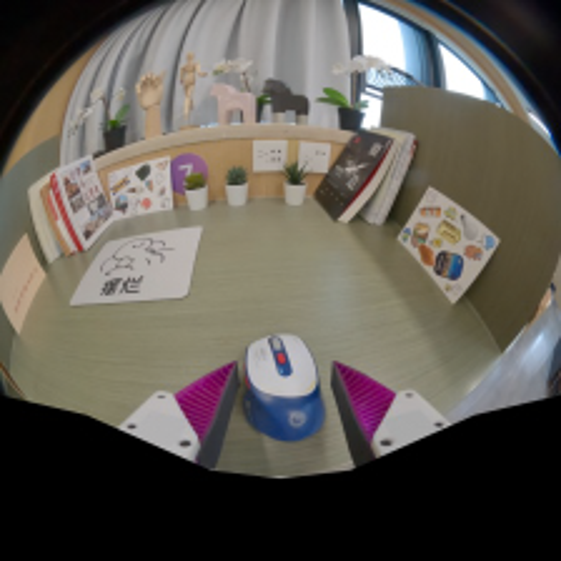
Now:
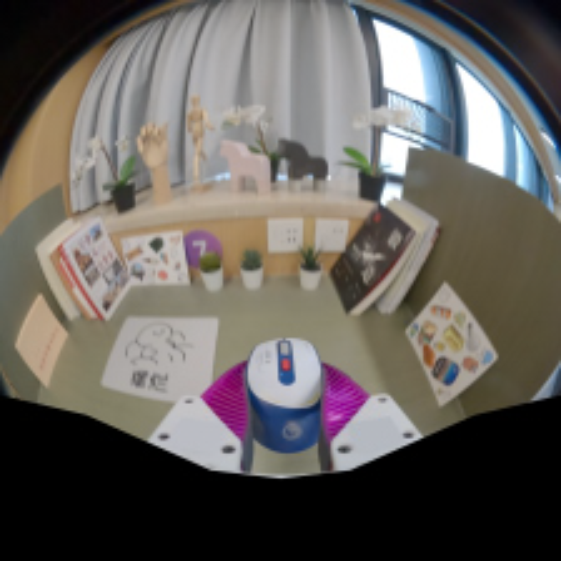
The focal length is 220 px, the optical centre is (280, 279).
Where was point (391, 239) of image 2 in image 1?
[372, 150]
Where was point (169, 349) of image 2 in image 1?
[147, 255]
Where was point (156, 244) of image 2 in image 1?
[143, 172]
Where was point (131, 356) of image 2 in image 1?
[106, 270]
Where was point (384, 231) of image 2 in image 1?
[365, 147]
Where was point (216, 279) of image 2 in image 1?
[201, 197]
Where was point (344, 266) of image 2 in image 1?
[328, 185]
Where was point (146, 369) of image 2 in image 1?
[120, 276]
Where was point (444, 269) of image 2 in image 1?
[426, 176]
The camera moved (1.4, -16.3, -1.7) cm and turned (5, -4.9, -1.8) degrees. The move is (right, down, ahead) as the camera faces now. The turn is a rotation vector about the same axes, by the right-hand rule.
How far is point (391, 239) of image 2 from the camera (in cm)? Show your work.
Match in image 1: (372, 150)
Lens distortion: too large to triangulate
Depth by eye ≈ 42.0 cm
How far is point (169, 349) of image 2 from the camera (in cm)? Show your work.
Match in image 1: (147, 255)
Lens distortion: too large to triangulate
Depth by eye ≈ 39.3 cm
